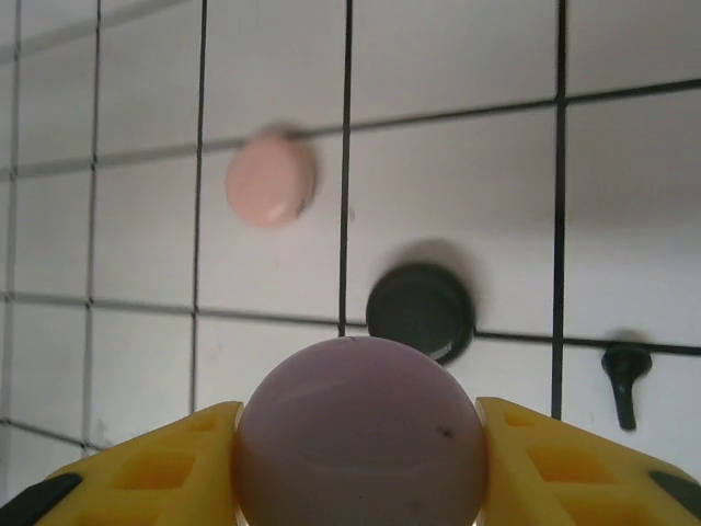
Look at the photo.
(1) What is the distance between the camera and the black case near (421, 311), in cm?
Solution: 18 centimetres
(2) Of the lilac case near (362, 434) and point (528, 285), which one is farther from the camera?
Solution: Point (528, 285)
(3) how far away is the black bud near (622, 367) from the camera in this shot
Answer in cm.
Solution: 16 centimetres
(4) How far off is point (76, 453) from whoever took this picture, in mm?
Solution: 308 millimetres
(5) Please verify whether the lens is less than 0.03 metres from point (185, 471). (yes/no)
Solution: No
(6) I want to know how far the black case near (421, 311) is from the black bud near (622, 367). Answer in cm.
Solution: 8 centimetres
